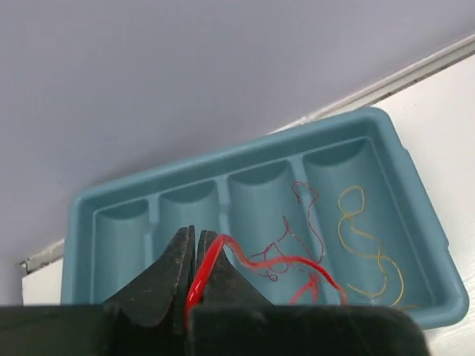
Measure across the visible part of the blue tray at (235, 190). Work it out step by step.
True size ≈ 52.6 cm
Opposite edges: (78, 196), (438, 220)
Size in the image = √((438 - 78)² + (220 - 196)²) = 361 px
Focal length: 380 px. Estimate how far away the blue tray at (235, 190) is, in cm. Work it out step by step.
Distance = focal length × true size / size in the image = 380 × 52.6 / 361 = 55.4 cm
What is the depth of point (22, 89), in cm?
45.1
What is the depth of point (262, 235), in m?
0.586
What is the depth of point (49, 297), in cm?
67.5
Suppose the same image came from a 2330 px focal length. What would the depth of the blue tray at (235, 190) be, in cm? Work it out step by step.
Distance = focal length × true size / size in the image = 2330 × 52.6 / 361 = 339.5 cm
